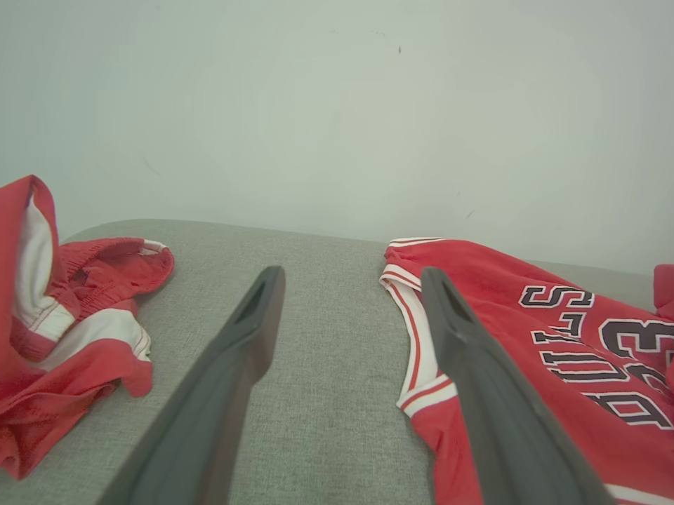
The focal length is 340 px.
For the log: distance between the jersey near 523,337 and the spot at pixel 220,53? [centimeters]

Approximately 57.1 centimeters.

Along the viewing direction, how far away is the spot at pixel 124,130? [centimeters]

Approximately 57.7 centimeters.

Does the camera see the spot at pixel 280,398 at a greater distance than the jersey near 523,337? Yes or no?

No.

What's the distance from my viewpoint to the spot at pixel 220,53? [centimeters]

Approximately 53.1 centimeters.

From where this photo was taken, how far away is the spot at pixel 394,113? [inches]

Approximately 22.3 inches.

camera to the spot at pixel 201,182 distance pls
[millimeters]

Approximately 614 millimeters.

